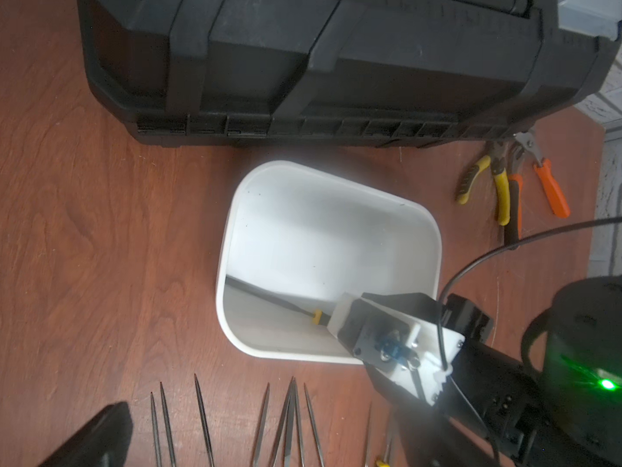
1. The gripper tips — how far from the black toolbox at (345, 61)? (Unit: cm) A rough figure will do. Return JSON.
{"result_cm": 17}
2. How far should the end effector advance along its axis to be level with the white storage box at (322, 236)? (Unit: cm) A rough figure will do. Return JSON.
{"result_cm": 25}
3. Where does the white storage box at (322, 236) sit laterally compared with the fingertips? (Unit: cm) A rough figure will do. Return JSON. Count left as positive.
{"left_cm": -6}
